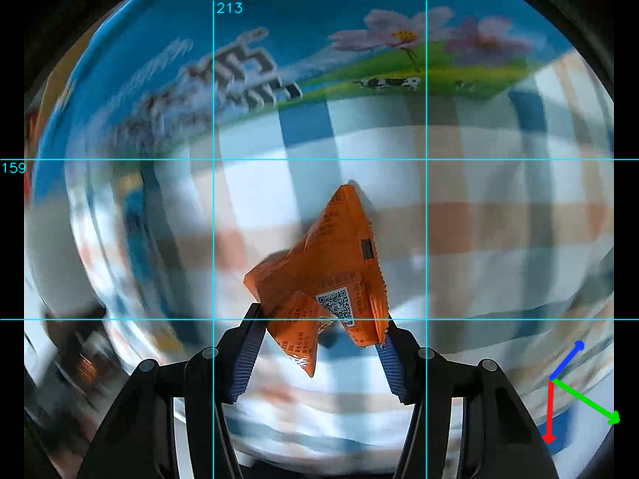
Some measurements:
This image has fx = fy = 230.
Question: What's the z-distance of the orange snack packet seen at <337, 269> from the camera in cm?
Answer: 9.2 cm.

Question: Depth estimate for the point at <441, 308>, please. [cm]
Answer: 12.3 cm.

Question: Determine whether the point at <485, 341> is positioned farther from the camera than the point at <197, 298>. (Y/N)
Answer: N.

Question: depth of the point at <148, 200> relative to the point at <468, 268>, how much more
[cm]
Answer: 3.6 cm.

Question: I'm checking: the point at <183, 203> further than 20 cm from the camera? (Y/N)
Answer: N.

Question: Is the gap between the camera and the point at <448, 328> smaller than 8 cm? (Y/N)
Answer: N.

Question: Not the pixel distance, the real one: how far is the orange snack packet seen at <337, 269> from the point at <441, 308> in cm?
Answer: 8.2 cm.

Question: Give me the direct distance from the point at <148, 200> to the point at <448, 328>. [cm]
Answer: 24.7 cm.

